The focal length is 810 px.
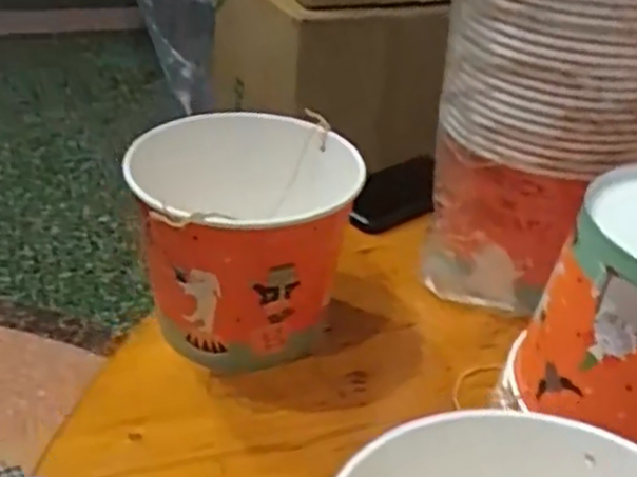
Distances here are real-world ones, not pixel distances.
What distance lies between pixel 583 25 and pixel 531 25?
3.3 cm

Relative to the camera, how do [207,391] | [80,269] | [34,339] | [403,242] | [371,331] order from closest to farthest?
[207,391] → [371,331] → [403,242] → [34,339] → [80,269]

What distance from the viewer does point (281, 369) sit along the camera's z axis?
57.1 centimetres

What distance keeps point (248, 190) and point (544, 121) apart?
22.2cm

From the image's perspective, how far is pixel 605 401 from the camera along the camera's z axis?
0.460 metres

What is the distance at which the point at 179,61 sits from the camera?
251.4cm

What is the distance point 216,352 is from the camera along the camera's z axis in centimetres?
56.4

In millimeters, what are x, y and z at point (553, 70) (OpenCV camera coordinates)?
(158, -114, 548)

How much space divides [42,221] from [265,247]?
5.766 ft

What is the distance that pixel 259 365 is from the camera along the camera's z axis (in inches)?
22.77

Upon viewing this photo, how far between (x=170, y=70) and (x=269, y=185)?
1.961 meters

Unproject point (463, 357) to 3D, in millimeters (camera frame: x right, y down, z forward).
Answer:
(111, 91, 619)

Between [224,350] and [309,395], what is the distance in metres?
0.067

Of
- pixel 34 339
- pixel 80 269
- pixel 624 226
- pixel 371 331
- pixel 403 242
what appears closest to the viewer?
pixel 624 226

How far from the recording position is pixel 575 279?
467mm

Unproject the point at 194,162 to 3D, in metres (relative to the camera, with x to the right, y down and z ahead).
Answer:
(-0.093, -0.057, 0.604)

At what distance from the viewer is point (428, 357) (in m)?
0.604

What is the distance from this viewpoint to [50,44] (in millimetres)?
2443

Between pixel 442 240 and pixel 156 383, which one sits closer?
pixel 156 383

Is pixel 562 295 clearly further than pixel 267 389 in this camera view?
No

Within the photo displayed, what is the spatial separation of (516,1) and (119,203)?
5.606 ft

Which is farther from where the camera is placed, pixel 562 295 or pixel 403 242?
pixel 403 242

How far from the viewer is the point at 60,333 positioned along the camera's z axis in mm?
1713
